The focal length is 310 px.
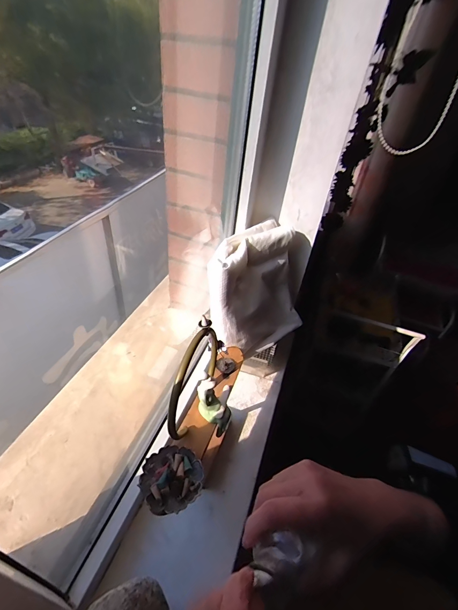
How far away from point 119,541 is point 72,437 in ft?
0.70

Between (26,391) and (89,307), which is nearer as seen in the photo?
(26,391)

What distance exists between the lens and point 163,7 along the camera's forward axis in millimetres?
499

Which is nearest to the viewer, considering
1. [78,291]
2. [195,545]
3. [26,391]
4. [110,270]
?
[195,545]

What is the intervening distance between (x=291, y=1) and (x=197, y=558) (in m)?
0.80

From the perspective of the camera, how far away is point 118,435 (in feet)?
1.89

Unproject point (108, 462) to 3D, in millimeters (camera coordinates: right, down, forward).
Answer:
(-211, 276, 540)

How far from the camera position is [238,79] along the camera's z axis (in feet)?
1.50

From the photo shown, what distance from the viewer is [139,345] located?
0.76 meters

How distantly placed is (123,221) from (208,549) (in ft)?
4.83

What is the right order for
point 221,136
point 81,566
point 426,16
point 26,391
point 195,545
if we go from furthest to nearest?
point 26,391 > point 426,16 > point 221,136 > point 195,545 > point 81,566

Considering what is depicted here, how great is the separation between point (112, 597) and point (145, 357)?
0.44 metres

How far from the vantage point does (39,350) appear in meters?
1.34

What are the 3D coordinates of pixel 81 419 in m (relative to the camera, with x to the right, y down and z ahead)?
(-0.291, 0.226, 0.612)

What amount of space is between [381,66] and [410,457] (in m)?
0.75

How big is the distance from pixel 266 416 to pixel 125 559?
31.5cm

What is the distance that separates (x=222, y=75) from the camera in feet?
1.66

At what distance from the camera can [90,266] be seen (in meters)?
1.45

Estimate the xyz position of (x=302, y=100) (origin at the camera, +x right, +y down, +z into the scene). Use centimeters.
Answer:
(11.9, -33.0, 50.0)

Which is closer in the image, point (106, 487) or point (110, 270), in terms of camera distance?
point (106, 487)

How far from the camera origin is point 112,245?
5.013ft

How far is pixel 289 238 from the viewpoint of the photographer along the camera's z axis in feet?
1.96
